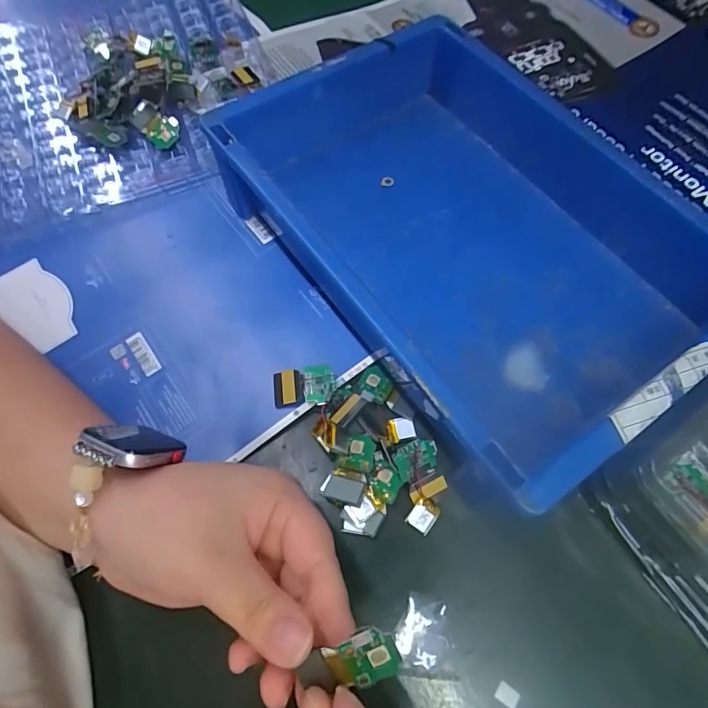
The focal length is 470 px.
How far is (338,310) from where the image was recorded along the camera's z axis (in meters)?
0.316

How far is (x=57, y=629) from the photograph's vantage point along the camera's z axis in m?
0.220

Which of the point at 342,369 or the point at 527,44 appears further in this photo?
the point at 527,44

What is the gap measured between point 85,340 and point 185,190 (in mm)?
133

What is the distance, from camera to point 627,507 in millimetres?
231

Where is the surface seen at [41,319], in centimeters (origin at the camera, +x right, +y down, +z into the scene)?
(-21.6, -2.4, 32.7)

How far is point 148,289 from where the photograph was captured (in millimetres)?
335

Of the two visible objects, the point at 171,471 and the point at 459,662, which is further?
the point at 459,662

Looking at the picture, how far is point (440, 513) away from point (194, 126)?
0.340 metres

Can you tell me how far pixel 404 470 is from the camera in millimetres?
262

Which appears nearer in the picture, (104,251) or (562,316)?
(562,316)

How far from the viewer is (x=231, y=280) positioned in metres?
0.334

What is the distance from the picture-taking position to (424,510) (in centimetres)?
26.1

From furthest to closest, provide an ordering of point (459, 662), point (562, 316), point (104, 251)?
point (104, 251) > point (562, 316) > point (459, 662)

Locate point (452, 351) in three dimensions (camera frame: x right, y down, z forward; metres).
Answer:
(0.059, -0.001, 0.287)

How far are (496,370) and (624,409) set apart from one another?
76 mm

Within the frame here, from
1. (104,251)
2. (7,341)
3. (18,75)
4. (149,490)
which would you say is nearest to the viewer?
(149,490)

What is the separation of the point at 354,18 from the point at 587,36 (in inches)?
9.11

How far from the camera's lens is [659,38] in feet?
1.521

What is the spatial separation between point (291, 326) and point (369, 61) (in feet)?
0.652

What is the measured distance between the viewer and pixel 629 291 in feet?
1.049

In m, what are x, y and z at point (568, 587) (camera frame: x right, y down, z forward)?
(0.113, 0.124, 0.252)

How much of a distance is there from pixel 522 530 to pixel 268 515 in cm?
14.6
